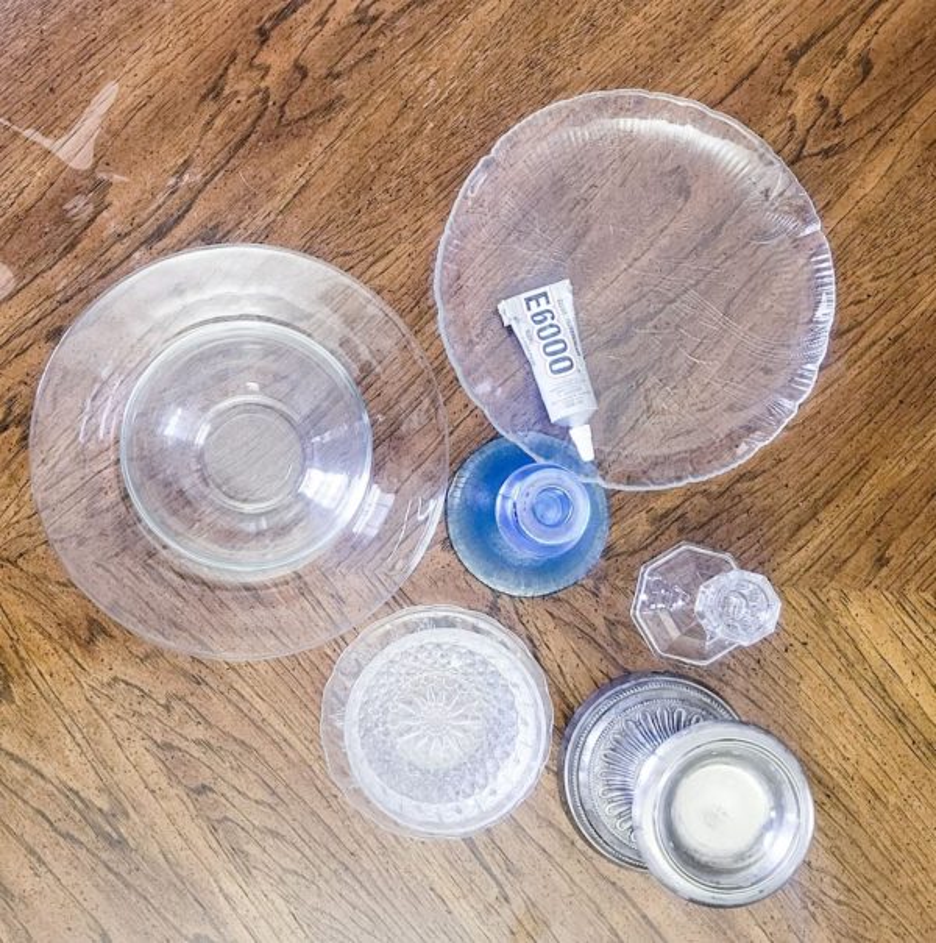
The real-world distance between the blue glass candle holder seen at column 524, row 520 and the glue tube seen at column 556, row 358 is approximately 0.13 metres.
Seen from the camera, the glue tube seen at column 556, row 358 lies at a depth of 1.25 metres.
The camera sees the blue glass candle holder seen at column 524, row 520 at a depth of 1.21 metres.
The spot at column 120, row 200 sits 1.25 metres from the camera.
